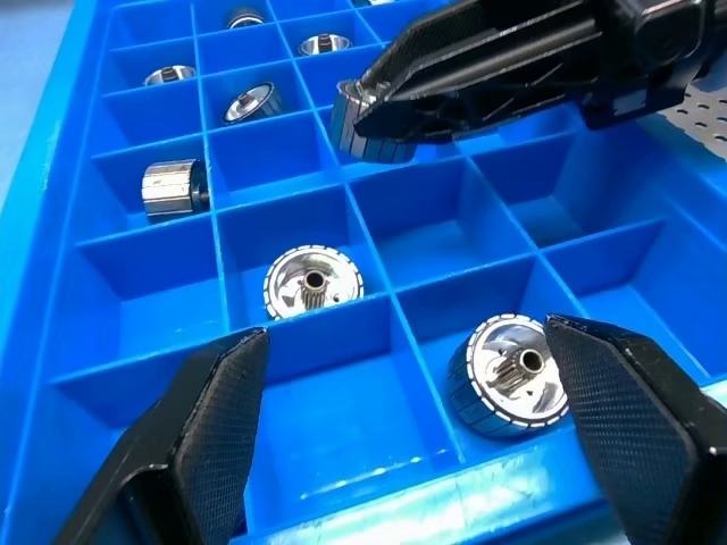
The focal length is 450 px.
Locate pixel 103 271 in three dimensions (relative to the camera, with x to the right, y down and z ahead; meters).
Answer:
(-0.099, -0.001, 0.169)

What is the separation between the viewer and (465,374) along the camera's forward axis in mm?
134

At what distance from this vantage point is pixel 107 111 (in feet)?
0.73

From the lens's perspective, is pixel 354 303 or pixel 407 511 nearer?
pixel 407 511

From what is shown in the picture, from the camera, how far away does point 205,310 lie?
181mm

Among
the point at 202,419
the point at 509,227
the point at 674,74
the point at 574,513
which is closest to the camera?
the point at 202,419

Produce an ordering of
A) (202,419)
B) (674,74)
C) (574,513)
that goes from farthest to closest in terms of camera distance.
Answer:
(674,74) → (574,513) → (202,419)

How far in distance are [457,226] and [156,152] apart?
0.460ft

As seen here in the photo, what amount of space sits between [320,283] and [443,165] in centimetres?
6.9

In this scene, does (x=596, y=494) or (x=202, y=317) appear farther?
(x=202, y=317)

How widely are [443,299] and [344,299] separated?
0.04 metres

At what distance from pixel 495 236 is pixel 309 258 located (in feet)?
0.23

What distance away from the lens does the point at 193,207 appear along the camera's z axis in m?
0.18

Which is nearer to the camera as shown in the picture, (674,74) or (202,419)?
(202,419)

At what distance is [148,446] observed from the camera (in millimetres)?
63

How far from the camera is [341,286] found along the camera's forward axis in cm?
16.5

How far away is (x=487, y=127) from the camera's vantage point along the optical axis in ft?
0.44

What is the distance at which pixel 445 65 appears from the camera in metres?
0.12

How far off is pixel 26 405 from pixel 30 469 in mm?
15

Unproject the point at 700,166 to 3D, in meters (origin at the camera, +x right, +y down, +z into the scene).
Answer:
(0.108, -0.035, 0.143)

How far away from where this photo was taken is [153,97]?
9.18 inches

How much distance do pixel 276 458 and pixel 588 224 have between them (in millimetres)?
155

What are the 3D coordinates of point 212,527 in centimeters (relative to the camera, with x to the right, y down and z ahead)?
(-2.4, 4.0, 7.1)
